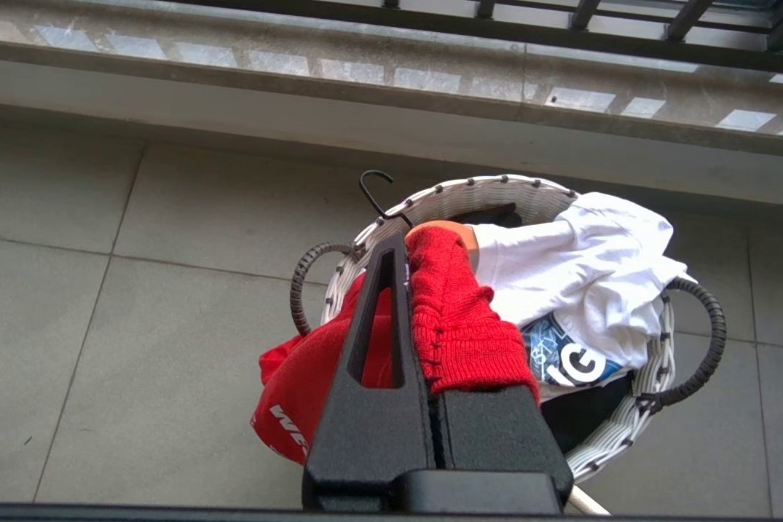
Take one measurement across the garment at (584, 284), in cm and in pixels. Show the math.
Actual size ≈ 19.0 cm
Edges: (564, 211), (611, 379)
Size in pixels = √((611 − 564)² + (379 − 211)²) = 174 px
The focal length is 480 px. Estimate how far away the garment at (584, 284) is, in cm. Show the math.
Distance from the camera = focal length × actual size / size in pixels = 480 × 19.0 / 174 = 52.4 cm
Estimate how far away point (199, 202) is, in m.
0.93
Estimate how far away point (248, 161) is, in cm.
95.5
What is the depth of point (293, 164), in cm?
95.2
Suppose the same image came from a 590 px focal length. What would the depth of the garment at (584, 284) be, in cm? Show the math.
Distance from the camera = focal length × actual size / size in pixels = 590 × 19.0 / 174 = 64.4 cm
